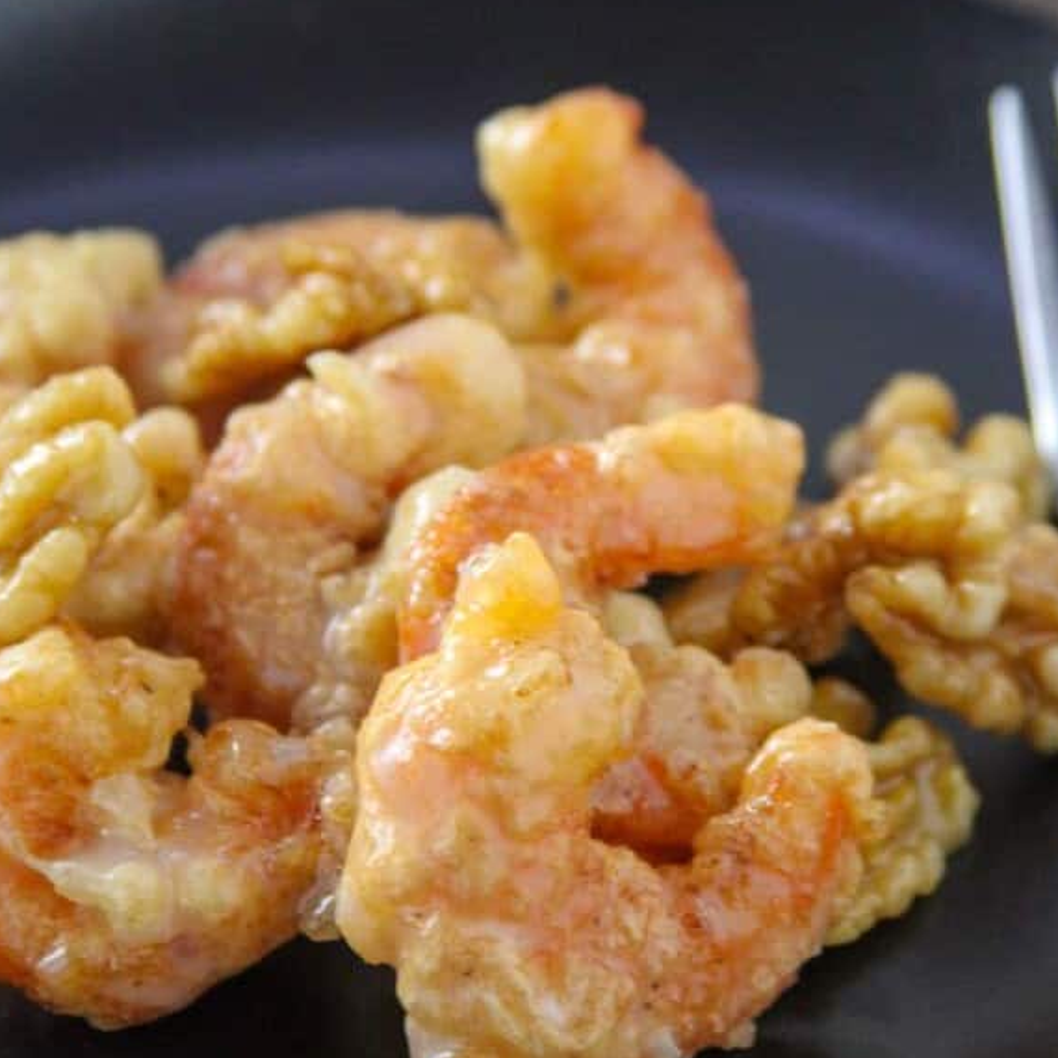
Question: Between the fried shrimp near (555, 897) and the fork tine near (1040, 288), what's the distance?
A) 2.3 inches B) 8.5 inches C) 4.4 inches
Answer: C) 4.4 inches

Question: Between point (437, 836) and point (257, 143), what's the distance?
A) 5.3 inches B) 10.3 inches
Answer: A) 5.3 inches

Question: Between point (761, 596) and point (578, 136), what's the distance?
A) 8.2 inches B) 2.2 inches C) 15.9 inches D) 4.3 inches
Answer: B) 2.2 inches

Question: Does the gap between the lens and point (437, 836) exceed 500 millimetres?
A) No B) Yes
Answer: A) No

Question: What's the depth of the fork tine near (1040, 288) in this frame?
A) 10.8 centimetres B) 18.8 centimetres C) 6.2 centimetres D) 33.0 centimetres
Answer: D) 33.0 centimetres

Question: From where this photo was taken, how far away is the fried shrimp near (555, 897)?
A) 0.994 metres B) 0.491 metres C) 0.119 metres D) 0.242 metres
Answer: D) 0.242 metres

